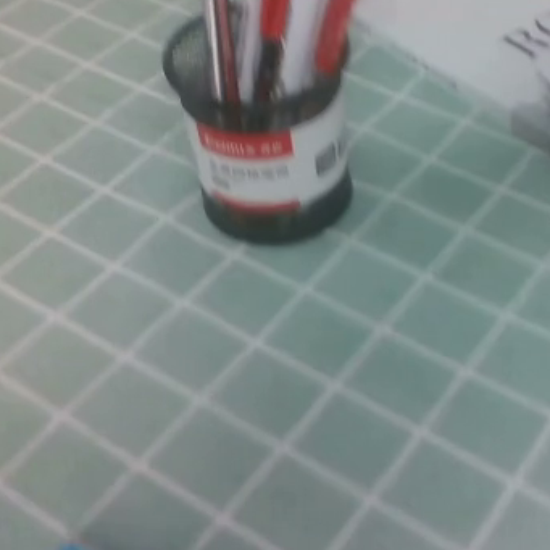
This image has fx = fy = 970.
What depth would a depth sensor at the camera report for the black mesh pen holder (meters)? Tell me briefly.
About 0.490 m from the camera.

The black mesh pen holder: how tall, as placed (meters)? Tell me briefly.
It's 0.098 m tall.

